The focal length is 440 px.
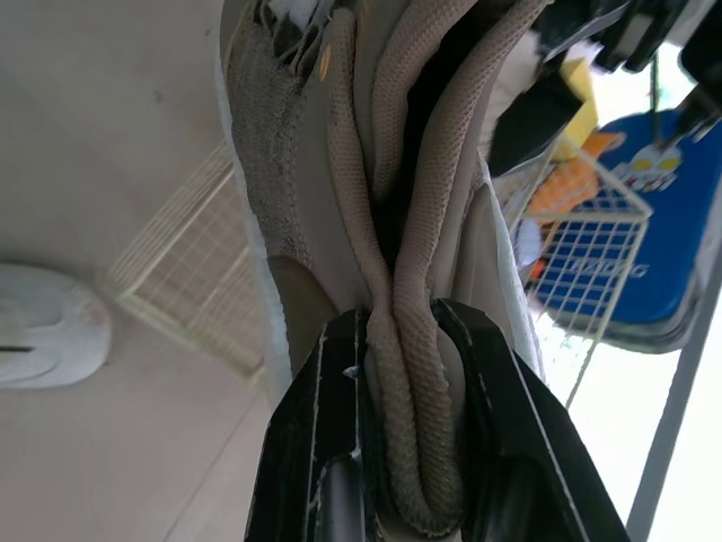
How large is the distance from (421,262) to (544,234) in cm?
57.5

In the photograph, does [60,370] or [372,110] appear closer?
[372,110]

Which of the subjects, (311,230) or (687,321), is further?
(687,321)

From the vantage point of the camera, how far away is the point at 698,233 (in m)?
0.525

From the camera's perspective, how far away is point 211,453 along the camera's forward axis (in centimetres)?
37.3

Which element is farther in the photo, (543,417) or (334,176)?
(334,176)

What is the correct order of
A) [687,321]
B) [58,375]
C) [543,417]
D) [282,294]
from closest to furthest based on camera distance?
[543,417] → [282,294] → [58,375] → [687,321]

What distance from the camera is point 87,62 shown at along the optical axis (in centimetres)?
28.7

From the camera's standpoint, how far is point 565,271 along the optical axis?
0.581 metres

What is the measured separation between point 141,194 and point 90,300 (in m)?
0.082

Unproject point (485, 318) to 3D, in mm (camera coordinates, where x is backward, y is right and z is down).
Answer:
(-81, 24, 8)

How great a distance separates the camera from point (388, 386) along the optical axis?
2.73 inches

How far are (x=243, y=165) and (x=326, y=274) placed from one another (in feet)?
0.204

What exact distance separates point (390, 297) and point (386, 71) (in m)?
0.039

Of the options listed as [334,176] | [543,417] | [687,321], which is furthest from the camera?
[687,321]

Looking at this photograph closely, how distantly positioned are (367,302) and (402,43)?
0.150ft

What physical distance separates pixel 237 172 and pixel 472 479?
0.120m

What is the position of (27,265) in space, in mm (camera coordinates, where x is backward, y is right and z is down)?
(-280, -210, -6)

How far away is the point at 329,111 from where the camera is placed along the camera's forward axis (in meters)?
0.084

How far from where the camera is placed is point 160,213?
32.6 cm

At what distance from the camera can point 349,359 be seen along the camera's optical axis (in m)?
0.070

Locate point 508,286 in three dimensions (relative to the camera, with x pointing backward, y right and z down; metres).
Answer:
(-0.116, 0.040, 0.003)

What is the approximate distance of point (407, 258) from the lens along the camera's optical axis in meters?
0.080
